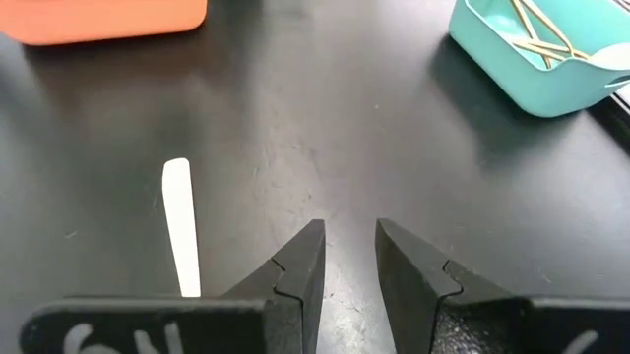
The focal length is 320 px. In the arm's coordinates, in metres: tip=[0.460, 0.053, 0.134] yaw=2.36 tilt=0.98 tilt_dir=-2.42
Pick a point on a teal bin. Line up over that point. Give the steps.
Teal bin: pixel (558, 89)
Where the gripper would land: (315, 317)
Gap right in the image ≈ 0.240 m
Gap up in the image ≈ 0.211 m
Image right, in the arm's axes = (cos(yaw), sin(yaw)) = (cos(2.36), sin(2.36)) = (-0.710, 0.704)
Image up, in the arm's axes = (-sin(yaw), cos(yaw)) = (-0.704, -0.710)
Move = gap right × image right + gap up × image up = 0.240 × (-0.710, 0.704) + 0.211 × (-0.704, -0.710) = (-0.319, 0.019) m
Target = tip + move = (0.460, 0.053) + (-0.319, 0.019) = (0.141, 0.072) m
Distance to move = √((-0.319)² + 0.019²) = 0.320 m
Lined up already (within 0.02 m)? 0.320 ≥ 0.02, so no
